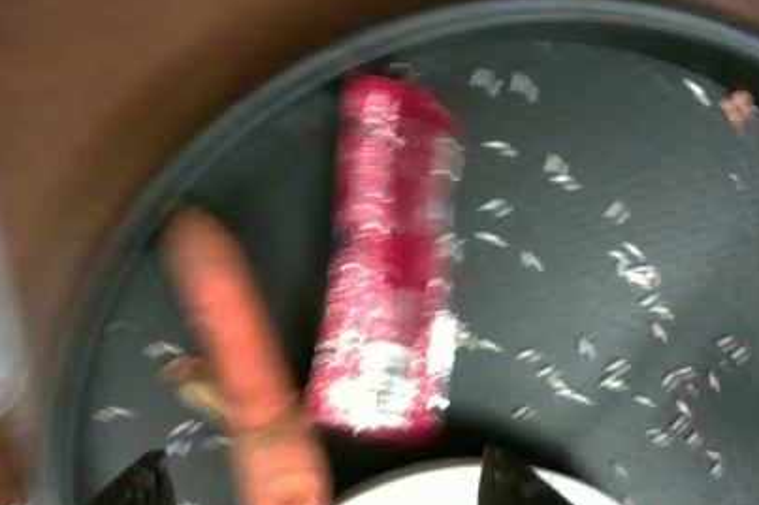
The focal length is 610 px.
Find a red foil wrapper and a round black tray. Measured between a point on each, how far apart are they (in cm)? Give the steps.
Red foil wrapper: pixel (385, 255), depth ~ 21.0 cm
Round black tray: pixel (669, 170), depth ~ 22.5 cm
Offset across the image ~ 11.2 cm
Depth offset = 22.5 - 21.0 = 1.5 cm
Total distance = sqrt(offset across the image**2 + depth offset**2) = sqrt(11.2**2 + 1.5**2) = 11.3 cm
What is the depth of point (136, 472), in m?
0.083
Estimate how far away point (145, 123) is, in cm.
21.5
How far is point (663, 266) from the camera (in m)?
0.234
